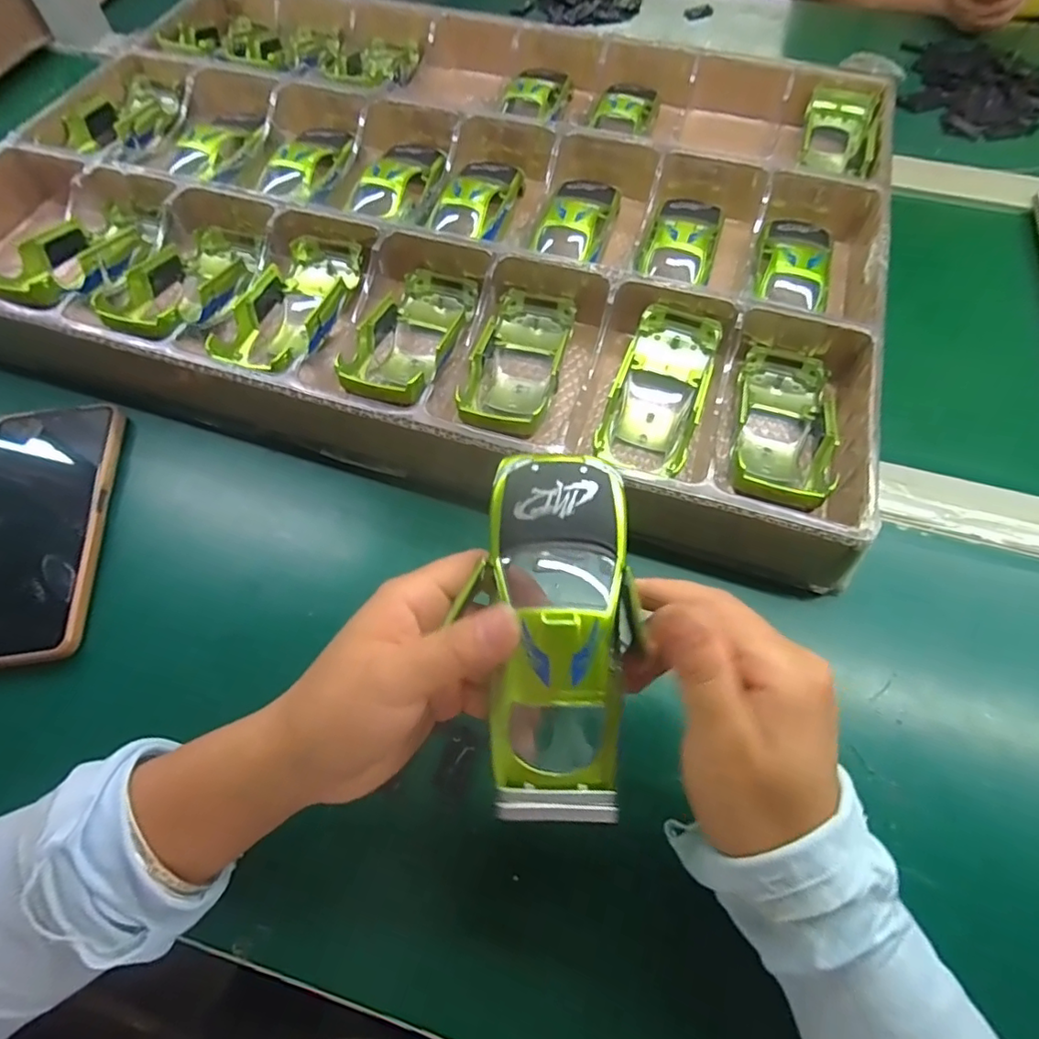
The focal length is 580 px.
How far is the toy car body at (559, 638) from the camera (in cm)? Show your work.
Opposite edges: (548, 455), (538, 822)
Real span: about 13.5 cm
Span in the image = sqrt((548 - 538)^2 + (822 - 455)^2) = 367 px
Distance = focal length * real span / span in the image = 580 * 13.5 / 367 = 21.3 cm
